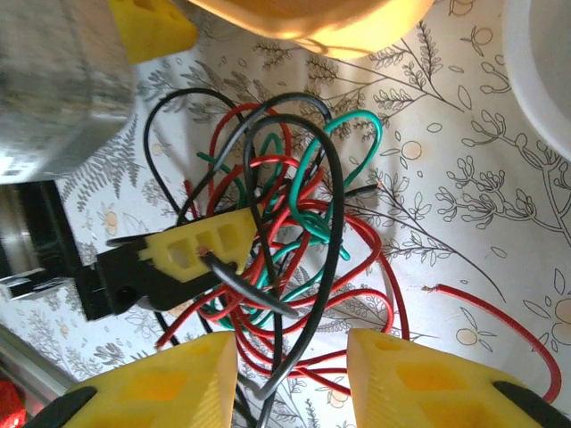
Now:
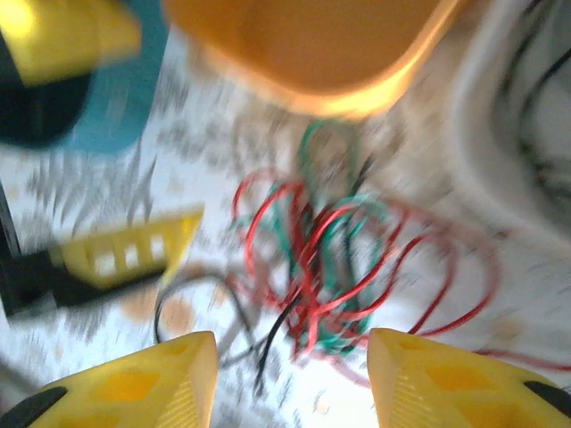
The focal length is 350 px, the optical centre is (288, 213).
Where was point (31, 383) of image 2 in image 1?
[44, 359]
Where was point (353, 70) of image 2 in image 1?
out of view
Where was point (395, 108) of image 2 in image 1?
[422, 24]
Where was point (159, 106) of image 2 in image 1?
hidden
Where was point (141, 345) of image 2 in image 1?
[141, 324]
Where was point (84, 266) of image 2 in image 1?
moved
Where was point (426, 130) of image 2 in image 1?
[467, 50]
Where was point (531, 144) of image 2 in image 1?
out of view
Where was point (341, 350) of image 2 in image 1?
hidden
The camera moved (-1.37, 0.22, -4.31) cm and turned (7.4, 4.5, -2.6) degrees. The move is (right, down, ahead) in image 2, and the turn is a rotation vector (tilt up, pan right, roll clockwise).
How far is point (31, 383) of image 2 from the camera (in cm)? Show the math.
Match in image 1: (44, 359)
Lens distortion: small
Without the rotation = (44, 359) rotated by (-7.4, -4.5, 2.6) degrees = (-26, 413)
Disparity in x = -26 - 31 = -57 px
Pixels from centre = -26 - 288 = -314 px
Depth = (focal length × move right - pixels from centre × move ahead) / disparity = (350 × (-1.37) - (-314) × (-4.31)) / (-57) = (-479.5 - 1353.34) / (-57) = -1832.84 / (-57) = 32.2 cm
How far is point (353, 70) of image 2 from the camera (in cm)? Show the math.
Match in image 1: out of view, so can't triangulate
Depth ≈ 22.1 cm
